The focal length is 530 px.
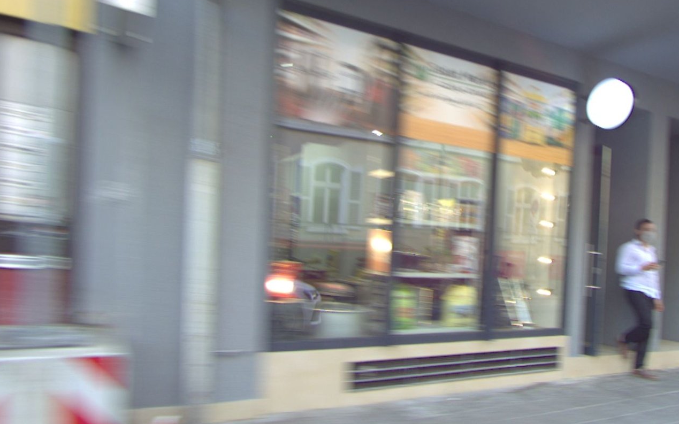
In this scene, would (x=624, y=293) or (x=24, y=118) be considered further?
(x=624, y=293)

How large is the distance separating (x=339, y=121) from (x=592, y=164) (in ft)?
10.8

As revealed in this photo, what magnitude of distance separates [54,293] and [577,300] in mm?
5065

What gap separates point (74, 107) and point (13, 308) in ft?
4.48

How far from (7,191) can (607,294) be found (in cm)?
643

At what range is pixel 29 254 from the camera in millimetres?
3077

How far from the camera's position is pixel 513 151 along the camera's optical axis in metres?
5.35

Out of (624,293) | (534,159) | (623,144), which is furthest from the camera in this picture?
(623,144)

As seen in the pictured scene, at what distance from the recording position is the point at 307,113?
4.44 meters

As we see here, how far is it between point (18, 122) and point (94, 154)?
0.51 m

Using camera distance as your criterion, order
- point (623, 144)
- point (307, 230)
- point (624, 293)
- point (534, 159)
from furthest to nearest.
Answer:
1. point (307, 230)
2. point (623, 144)
3. point (624, 293)
4. point (534, 159)

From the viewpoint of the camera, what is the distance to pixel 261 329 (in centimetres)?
419

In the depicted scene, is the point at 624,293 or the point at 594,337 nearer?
the point at 624,293

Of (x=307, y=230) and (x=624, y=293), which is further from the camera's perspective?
(x=307, y=230)

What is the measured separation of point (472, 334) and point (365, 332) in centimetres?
106

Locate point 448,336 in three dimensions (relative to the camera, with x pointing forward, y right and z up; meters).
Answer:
(4.96, 1.06, -1.16)

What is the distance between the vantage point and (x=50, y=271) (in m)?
3.77

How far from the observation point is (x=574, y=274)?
566 centimetres

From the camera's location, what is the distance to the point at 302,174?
14.2 metres

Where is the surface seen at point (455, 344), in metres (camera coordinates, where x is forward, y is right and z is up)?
(4.97, 1.13, -1.24)

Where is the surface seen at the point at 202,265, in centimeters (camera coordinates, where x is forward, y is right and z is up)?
(398, -100, -38)

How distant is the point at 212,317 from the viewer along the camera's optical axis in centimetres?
399

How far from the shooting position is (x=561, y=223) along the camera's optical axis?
5.60m
